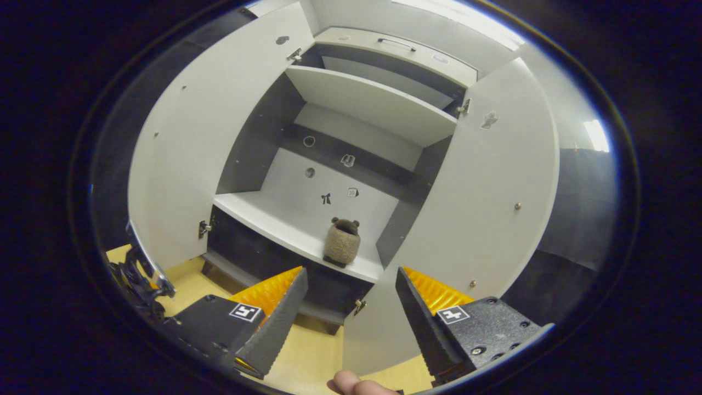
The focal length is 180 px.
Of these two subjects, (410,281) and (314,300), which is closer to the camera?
(410,281)

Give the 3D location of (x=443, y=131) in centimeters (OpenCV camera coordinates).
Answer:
(24.3, -21.3, 39.3)

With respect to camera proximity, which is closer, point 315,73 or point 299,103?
point 315,73

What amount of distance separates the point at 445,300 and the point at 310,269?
591mm

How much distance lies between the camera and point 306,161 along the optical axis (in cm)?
61.7

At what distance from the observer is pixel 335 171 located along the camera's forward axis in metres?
0.617

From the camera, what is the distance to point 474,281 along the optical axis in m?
0.133

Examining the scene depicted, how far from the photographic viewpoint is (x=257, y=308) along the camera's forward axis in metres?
0.067

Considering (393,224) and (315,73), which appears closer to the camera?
(315,73)

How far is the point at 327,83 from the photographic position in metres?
0.376

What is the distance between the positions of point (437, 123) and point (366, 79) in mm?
214

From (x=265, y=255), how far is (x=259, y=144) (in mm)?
426

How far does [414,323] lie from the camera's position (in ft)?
0.260

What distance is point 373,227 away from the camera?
0.628 metres

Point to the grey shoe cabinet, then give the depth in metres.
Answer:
(296, 225), 0.476 metres

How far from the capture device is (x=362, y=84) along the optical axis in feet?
1.093

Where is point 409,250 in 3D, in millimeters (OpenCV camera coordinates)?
(108, 105, 310)

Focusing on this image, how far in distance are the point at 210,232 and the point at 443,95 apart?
84.3 cm
